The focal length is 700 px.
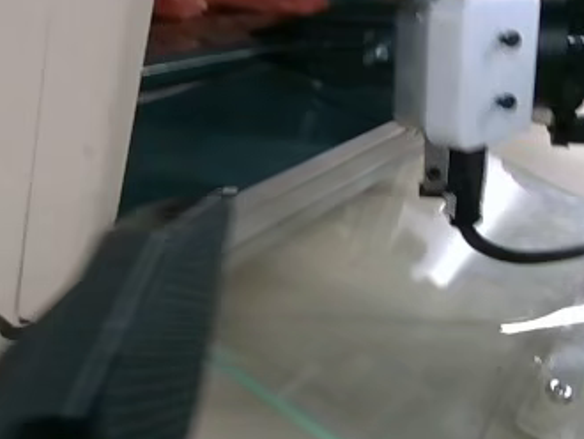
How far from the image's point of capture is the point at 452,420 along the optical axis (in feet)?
0.833

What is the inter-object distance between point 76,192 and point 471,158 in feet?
0.419

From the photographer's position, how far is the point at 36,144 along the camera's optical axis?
190 mm

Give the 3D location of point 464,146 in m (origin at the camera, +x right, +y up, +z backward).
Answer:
(0.056, 0.024, -0.220)

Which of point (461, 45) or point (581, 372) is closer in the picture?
point (461, 45)

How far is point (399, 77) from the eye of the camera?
0.782ft

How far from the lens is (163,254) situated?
79 mm

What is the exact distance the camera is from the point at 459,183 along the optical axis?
24.6cm

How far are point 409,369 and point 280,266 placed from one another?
7.3 cm

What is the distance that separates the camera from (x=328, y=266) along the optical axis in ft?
1.039

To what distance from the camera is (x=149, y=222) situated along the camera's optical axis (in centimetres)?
8.5

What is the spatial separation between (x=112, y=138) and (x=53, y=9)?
3.3 cm

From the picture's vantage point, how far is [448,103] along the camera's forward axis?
216mm

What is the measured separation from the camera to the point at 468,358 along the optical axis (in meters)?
0.283

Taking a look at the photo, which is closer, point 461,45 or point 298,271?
point 461,45

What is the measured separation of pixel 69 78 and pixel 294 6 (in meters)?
0.155

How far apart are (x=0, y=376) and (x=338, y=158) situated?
11.47 inches

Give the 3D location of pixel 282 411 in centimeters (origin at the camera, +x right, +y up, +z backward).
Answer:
(-0.3, -6.5, -24.4)

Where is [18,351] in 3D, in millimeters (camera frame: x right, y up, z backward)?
(-25, -12, -70)
